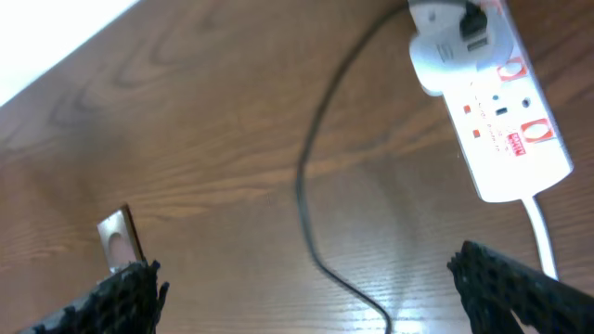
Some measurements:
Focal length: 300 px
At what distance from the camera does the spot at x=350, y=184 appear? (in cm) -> ~32.4 centimetres.
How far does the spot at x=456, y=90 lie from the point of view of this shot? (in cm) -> ~25.8 centimetres.
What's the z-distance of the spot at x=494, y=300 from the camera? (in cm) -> ~7.5 centimetres.
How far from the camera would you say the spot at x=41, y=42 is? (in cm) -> ~51.6 centimetres.
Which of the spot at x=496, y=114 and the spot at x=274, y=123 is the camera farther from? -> The spot at x=274, y=123.
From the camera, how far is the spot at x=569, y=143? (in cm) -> ~24.6 centimetres.
